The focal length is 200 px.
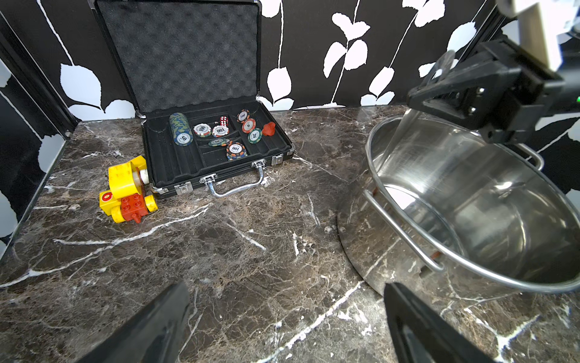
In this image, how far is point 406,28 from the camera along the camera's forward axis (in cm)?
58.3

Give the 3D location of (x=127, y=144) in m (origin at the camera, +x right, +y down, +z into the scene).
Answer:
(-0.351, -0.067, 0.452)

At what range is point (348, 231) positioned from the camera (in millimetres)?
334

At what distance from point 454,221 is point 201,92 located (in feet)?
1.998

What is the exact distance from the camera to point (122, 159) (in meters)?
0.426

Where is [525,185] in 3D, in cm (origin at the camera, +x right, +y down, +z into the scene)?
(36.5, 1.4, 30.8)

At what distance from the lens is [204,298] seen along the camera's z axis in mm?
291

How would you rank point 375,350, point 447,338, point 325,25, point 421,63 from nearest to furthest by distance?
point 447,338 → point 375,350 → point 325,25 → point 421,63

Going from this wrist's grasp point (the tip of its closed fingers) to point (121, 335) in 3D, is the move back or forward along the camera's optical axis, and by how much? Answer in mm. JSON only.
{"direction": "back", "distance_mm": 31}

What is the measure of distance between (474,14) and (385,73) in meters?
0.286

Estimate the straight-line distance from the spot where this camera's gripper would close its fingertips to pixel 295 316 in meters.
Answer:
0.240

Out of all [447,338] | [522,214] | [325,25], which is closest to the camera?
[447,338]

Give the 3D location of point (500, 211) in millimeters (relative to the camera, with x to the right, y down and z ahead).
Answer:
(354, 54, 333)

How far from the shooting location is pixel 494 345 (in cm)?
30.0

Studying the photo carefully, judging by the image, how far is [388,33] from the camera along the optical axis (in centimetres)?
57.9

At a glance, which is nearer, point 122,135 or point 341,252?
point 341,252

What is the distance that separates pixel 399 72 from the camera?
2.235ft

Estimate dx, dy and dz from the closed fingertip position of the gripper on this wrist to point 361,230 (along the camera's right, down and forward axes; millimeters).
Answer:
(109, 23, 196)

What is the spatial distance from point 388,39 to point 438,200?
1.487 feet

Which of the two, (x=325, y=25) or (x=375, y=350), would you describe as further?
(x=325, y=25)

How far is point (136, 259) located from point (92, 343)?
9.6cm

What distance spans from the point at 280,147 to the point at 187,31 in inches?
11.29

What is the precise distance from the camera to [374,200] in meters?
0.245

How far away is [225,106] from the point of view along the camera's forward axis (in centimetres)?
52.4

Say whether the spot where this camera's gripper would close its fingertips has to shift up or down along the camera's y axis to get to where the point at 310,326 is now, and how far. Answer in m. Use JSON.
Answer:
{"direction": "down", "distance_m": 0.147}

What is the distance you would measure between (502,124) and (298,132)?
403mm

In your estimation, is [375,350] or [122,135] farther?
[122,135]
